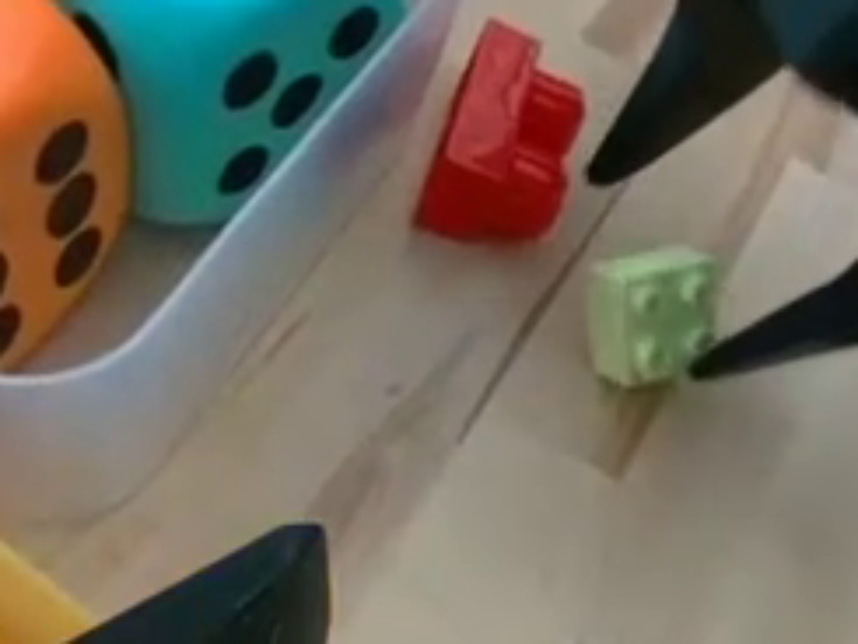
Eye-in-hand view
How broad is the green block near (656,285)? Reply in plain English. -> A gripper closing on the green block near (656,285) needs an opening of about 0.037 m.
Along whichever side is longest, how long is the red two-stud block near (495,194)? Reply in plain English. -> The object referred to as the red two-stud block near (495,194) is roughly 0.057 m long.
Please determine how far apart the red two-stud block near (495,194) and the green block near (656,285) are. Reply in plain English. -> A straight line from the red two-stud block near (495,194) to the green block near (656,285) would be 0.054 m long.
